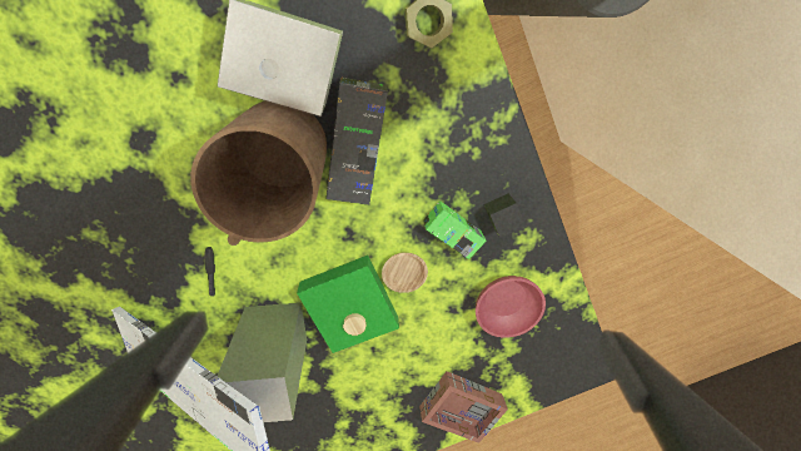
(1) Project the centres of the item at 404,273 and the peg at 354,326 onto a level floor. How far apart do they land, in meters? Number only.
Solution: 0.08
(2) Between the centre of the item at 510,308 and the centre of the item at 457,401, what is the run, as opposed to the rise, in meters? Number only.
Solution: 0.17
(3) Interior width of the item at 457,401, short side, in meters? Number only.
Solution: 0.05
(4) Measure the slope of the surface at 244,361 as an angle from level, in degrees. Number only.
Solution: 90
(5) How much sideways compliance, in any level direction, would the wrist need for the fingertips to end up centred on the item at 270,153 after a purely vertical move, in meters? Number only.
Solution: 0.11
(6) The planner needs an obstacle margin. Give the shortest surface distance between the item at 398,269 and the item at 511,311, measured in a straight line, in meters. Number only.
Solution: 0.06
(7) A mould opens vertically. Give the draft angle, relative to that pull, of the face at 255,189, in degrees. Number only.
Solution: 1
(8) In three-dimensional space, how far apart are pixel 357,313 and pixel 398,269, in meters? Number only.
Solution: 0.07
